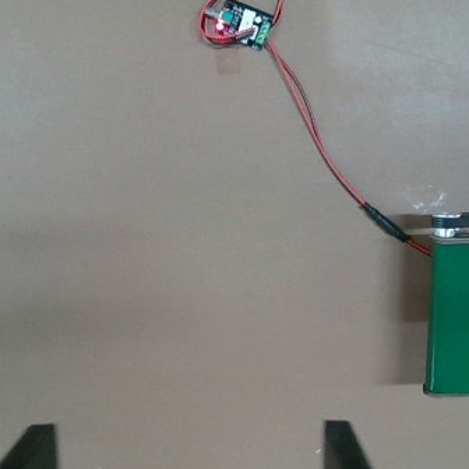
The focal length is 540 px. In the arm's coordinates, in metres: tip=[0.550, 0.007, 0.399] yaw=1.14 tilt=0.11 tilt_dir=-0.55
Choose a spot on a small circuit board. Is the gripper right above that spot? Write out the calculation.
Small circuit board: pixel (239, 25)
Going straight down, the gripper lands at: (221, 222)
Gap right in the image ≈ 0.022 m
Gap up in the image ≈ 0.193 m
Image right, in the arm's axes = (cos(yaw), sin(yaw)) = (cos(1.14), sin(1.14)) = (0.418, 0.909)
Image up, in the arm's axes = (-sin(yaw), cos(yaw)) = (-0.909, 0.418)
Move = gap right × image right + gap up × image up = 0.022 × (0.418, 0.909) + 0.193 × (-0.909, 0.418) = (-0.166, 0.101) m
Goal = tip + move = (0.550, 0.007) + (-0.166, 0.101) = (0.384, 0.108) m
Length of the move = √((-0.166)² + 0.101²) = 0.194 m
Lined up (within 0.02 m)? 0.194 ≥ 0.02, so no
